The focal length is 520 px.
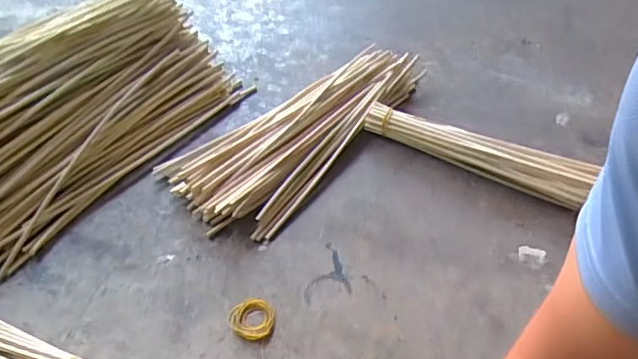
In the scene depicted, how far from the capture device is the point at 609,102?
3.016 feet

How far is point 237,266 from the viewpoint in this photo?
68.4cm

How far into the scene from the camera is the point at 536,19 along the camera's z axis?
1.127 m

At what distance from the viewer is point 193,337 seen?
0.621 m

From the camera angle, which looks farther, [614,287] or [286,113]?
[286,113]

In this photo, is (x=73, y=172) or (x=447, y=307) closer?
(x=447, y=307)

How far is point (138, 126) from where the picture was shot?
0.819 metres

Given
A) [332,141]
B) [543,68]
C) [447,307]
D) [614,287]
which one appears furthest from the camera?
[543,68]

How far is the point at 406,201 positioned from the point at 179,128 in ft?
1.264

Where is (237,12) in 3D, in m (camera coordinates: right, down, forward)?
(-0.172, -0.355, 1.095)

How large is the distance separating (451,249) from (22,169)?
60.2 centimetres

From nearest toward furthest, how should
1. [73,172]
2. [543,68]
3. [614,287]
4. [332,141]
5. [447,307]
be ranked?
[614,287] < [447,307] < [73,172] < [332,141] < [543,68]

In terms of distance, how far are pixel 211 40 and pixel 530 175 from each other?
64.5 centimetres

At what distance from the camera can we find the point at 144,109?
2.727 feet

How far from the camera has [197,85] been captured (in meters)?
0.885

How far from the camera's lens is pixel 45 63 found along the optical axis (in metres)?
0.761

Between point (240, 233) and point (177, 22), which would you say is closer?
point (240, 233)

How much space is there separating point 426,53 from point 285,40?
0.913ft

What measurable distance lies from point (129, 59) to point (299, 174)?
1.103 ft

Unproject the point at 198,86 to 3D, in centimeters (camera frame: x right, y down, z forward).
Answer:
(-20.6, -16.0, 88.5)

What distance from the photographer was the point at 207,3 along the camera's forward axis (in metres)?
1.106

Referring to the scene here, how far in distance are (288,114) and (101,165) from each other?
0.296 meters

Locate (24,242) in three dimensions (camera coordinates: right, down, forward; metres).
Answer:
(-0.390, 0.083, 0.684)
